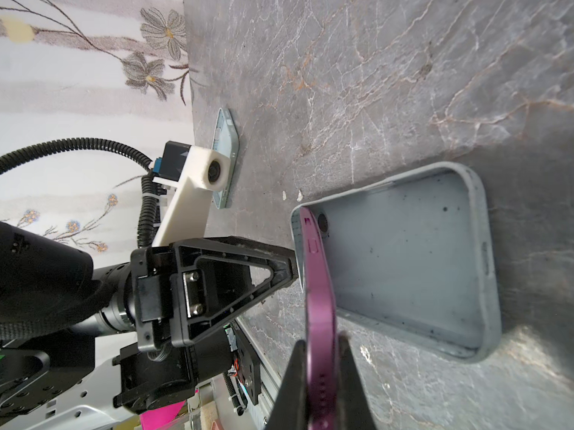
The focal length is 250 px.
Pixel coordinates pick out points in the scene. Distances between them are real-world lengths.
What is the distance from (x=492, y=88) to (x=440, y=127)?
2.3 cm

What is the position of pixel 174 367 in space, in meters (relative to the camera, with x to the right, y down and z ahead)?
(-0.149, 0.192, 0.376)

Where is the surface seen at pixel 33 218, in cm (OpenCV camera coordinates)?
(-49.6, 0.5, 58.4)

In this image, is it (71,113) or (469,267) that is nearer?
(469,267)

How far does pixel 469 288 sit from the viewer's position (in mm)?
95

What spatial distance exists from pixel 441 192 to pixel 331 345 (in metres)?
0.078

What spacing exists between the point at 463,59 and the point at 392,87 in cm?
3.6

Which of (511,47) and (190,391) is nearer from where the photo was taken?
(511,47)

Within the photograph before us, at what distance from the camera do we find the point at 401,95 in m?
0.122

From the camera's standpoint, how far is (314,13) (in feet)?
0.586

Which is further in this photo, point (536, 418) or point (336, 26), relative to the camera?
point (336, 26)

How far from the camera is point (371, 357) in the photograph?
0.164 metres

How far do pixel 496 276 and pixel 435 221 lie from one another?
30mm

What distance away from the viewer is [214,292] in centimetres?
19.6

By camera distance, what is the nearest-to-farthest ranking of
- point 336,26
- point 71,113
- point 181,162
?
point 336,26, point 181,162, point 71,113

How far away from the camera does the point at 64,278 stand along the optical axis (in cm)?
20.6

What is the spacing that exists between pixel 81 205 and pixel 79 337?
0.454m

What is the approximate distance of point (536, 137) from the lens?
0.076 m

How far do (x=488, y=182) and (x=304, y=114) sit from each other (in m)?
0.144

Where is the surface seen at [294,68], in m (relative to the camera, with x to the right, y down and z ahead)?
(0.008, -0.113, 0.210)

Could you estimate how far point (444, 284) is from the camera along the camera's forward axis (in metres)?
0.104

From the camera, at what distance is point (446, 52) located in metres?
0.100

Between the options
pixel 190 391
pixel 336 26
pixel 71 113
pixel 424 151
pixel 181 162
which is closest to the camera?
pixel 424 151
